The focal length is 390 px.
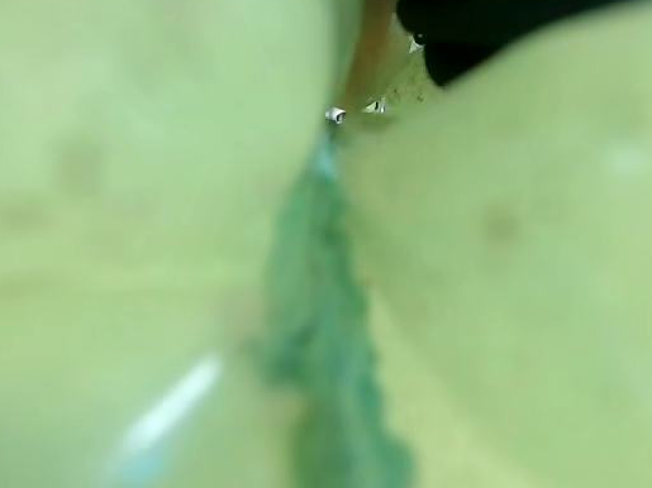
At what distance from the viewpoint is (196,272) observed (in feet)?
0.26

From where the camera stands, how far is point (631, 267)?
0.07m

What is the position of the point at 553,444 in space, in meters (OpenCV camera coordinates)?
(0.039, 0.035, 0.068)

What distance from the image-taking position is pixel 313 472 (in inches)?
2.59

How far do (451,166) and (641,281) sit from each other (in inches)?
1.59

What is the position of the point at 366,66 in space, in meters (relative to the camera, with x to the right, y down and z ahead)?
(0.009, -0.040, 0.089)

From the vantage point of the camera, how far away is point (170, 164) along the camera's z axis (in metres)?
0.08

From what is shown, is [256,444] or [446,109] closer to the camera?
[256,444]

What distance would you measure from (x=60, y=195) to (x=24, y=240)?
0.033 feet

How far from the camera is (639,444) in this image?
0.06 m

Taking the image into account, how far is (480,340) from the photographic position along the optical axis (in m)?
0.07

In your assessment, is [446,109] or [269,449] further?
[446,109]

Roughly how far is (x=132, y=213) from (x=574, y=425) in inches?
3.51

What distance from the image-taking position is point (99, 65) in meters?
0.07

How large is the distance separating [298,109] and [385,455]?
70 mm

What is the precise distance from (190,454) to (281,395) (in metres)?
0.02

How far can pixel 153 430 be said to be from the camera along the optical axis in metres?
0.07

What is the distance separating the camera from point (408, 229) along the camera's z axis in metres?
0.09

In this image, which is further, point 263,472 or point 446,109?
point 446,109

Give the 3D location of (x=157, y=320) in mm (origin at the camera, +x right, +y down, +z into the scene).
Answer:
(-31, 14, 74)

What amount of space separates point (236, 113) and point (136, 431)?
0.200 feet
